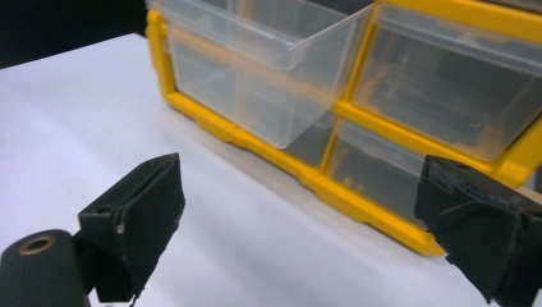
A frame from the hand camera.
Prompt: Find which of the point at (485, 141) and the point at (393, 243) lies farther from the camera.
1: the point at (485, 141)
2: the point at (393, 243)
Response: 2: the point at (393, 243)

Prompt: please estimate depth for the point at (476, 105)
1: 0.187 m
2: 0.275 m
Response: 1: 0.187 m

Prompt: Distance of the point at (285, 78) from the lens?
1: 0.159 m
2: 0.314 m
Response: 1: 0.159 m

Prompt: What's the range from the camera to the point at (453, 58)?
1: 0.107 m
2: 0.180 m
Response: 2: 0.180 m

Prompt: Give me the range from the camera to the point at (387, 79).
1: 0.214 m
2: 0.321 m
Response: 1: 0.214 m

